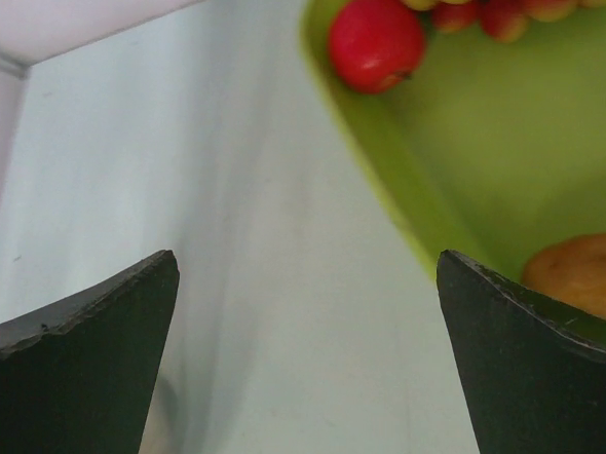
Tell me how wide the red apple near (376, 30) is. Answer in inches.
2.8 inches

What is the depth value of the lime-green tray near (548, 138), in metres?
0.317 metres

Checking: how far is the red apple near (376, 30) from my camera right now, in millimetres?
334 millimetres

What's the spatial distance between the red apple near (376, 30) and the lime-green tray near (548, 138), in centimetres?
14.9 centimetres

